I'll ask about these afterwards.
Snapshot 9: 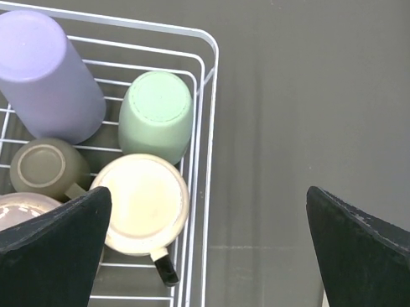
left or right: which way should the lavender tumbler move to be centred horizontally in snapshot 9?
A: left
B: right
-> B
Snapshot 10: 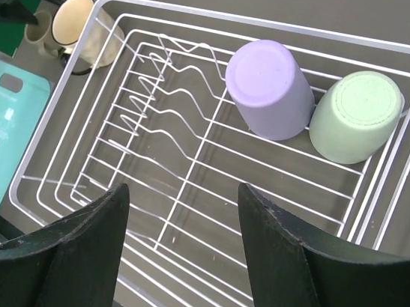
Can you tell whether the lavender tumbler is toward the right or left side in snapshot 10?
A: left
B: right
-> B
